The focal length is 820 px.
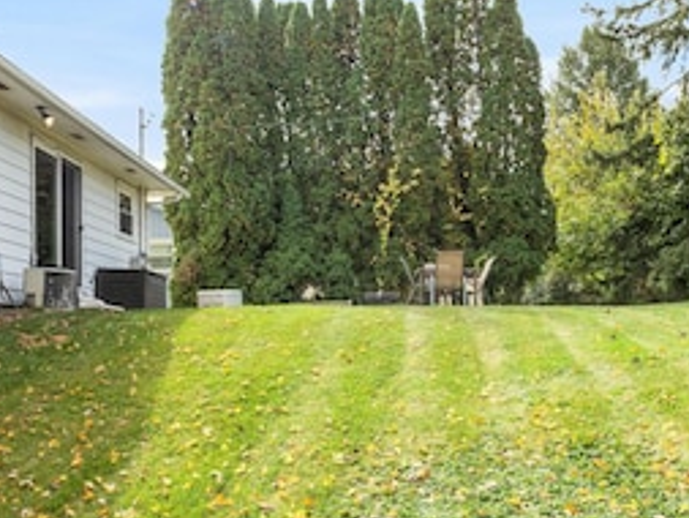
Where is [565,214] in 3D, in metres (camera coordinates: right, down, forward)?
(6.54, -1.34, 23.77)

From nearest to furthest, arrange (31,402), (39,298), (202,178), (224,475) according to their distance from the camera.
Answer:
(224,475) < (31,402) < (39,298) < (202,178)

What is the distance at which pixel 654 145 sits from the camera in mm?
18657

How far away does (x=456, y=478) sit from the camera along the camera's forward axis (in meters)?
4.74

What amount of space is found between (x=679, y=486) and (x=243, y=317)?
596cm

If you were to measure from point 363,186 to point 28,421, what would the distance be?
1412 cm

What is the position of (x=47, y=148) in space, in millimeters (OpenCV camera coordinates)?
(-4241, -1606, 12106)

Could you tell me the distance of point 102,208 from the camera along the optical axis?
14.3 meters

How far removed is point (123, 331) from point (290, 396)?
2.98 m

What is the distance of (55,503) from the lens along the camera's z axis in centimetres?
485

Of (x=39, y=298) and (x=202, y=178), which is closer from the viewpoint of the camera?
(x=39, y=298)

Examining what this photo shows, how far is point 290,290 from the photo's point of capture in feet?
61.5

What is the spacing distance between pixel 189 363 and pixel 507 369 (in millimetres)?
2791

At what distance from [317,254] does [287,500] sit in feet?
48.0

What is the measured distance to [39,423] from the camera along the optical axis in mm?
6082

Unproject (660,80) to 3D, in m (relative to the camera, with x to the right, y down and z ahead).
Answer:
(7.62, -4.30, 19.15)

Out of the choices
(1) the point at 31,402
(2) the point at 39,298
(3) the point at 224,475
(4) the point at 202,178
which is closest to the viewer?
(3) the point at 224,475

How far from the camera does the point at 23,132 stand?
11.4 meters

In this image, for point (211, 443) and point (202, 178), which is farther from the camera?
point (202, 178)

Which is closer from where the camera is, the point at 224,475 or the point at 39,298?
the point at 224,475

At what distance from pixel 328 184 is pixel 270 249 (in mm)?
2082

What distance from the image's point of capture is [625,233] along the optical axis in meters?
19.4

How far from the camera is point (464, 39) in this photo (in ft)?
67.3
